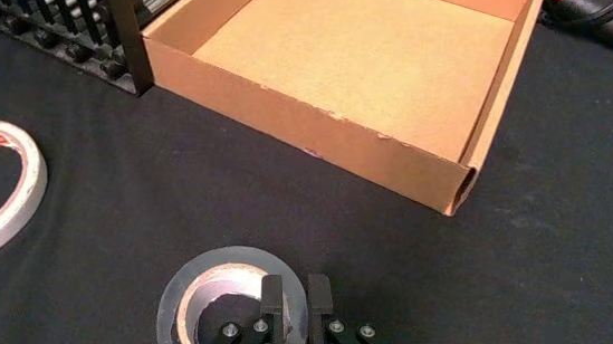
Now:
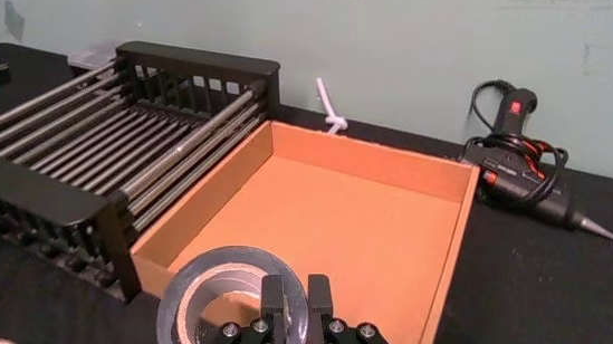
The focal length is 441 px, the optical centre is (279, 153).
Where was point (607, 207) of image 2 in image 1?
out of view
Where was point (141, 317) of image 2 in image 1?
[155, 111]
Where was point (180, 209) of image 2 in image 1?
out of view
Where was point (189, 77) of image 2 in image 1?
out of view
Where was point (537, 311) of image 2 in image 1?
[592, 130]
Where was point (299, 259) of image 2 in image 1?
[331, 65]
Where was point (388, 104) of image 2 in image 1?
out of view
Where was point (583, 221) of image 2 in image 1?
out of view
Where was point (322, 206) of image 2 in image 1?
[357, 14]
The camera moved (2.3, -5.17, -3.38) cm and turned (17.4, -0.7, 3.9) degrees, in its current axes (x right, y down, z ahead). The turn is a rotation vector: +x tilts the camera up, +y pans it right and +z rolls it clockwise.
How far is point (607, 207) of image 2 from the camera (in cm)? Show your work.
Same point in image 1: out of view, so can't triangulate
Depth by eye ≈ 36.7 cm
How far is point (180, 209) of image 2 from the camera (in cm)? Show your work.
Same point in image 1: out of view, so can't triangulate
Depth by eye ≈ 33.5 cm
